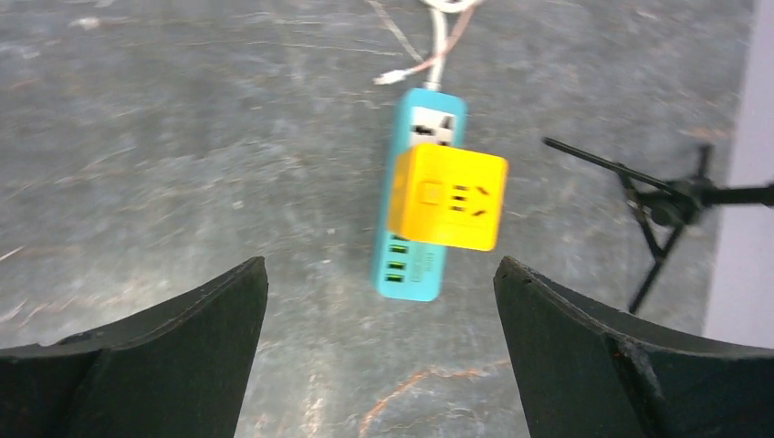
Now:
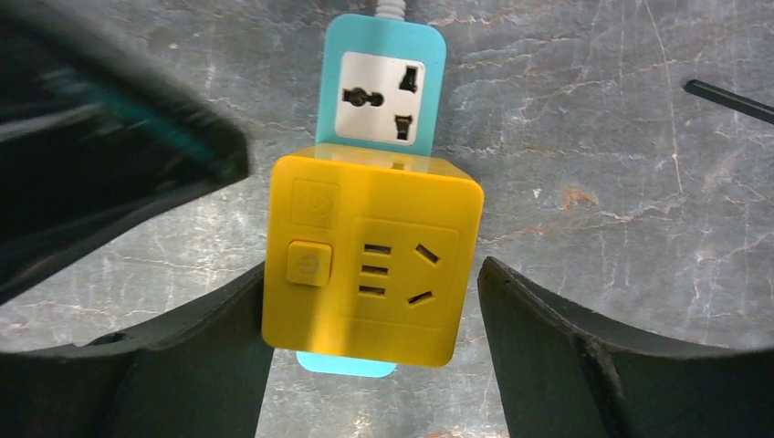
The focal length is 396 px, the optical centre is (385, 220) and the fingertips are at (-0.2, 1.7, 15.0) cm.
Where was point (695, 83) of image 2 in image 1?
[549, 140]
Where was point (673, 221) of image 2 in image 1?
[548, 217]
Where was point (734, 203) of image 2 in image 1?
[578, 206]
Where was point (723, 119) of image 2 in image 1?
[565, 159]
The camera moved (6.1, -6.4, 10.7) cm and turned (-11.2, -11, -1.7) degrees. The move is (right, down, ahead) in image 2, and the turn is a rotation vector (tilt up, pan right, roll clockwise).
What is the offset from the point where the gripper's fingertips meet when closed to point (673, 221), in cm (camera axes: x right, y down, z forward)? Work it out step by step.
Match in image 1: (548, 217)
Lens distortion: small
Without the rotation = (548, 217) rotated by (11.2, 11, 1.7) degrees = (652, 140)
Shift in y = 140 - 221 = -81 px
Pixels from centre = 140 - 220 = -80 px
Depth = (focal length · move down - pixels from centre · move ahead) / shift = (396 · (-6.4) - (-80) · 10.7) / (-81) = (-2534.4 - (-856)) / (-81) = -1678.4 / (-81) = 20.7 cm
Right of the camera ≈ 15.3 cm
Down from the camera ≈ 0.0 cm
Offset = (right, down, depth) - fingertips = (15.3, 0.0, 20.7) - (-0.2, 1.7, 15.0) = (15.5, -1.7, 5.7) cm
Between the fingers? no
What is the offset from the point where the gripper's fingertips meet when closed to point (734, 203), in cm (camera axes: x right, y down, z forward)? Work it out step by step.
Match in image 1: (578, 206)
Lens distortion: small
Without the rotation = (578, 206) rotated by (11.2, 11, 1.7) degrees = (692, 128)
Shift in y = 128 - 203 = -75 px
Pixels from centre = 128 - 220 = -92 px
Depth = (focal length · move down - pixels from centre · move ahead) / shift = (396 · (-6.4) - (-92) · 10.7) / (-75) = (-2534.4 - (-984.4)) / (-75) = -1550 / (-75) = 20.7 cm
Right of the camera ≈ 18.5 cm
Down from the camera ≈ -0.9 cm
Offset = (right, down, depth) - fingertips = (18.5, -0.9, 20.7) - (-0.2, 1.7, 15.0) = (18.7, -2.6, 5.7) cm
Between the fingers? no
